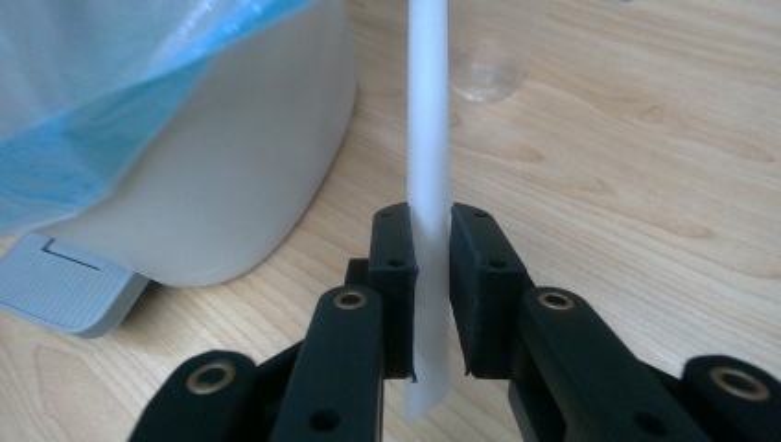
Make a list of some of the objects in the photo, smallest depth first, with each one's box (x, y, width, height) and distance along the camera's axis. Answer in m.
blue plastic bag: [0, 0, 313, 236]; 0.085 m
clear plastic cup: [449, 0, 98, 103]; 0.258 m

